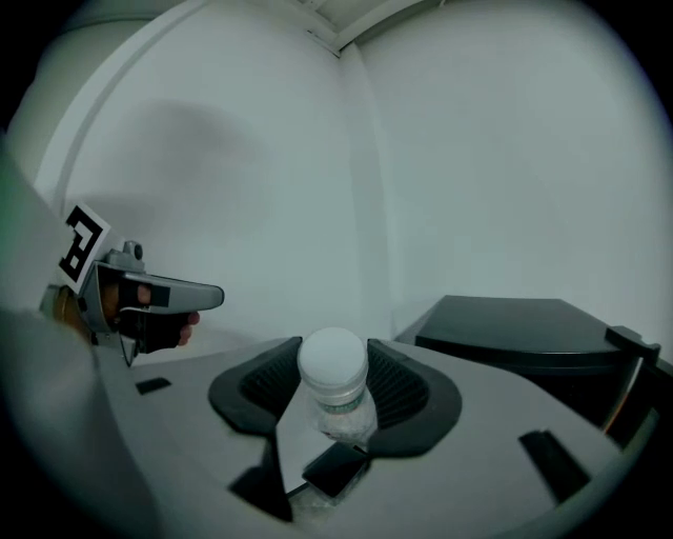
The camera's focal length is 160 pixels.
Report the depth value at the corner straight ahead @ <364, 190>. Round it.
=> 61 cm.
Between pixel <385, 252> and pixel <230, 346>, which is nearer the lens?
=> Pixel <230, 346>.
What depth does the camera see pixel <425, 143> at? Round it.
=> 46 cm.
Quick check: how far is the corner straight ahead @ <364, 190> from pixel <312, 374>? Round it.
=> 66 cm.
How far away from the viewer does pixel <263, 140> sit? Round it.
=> 39 cm.
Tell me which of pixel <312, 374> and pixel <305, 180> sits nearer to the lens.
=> Pixel <312, 374>.
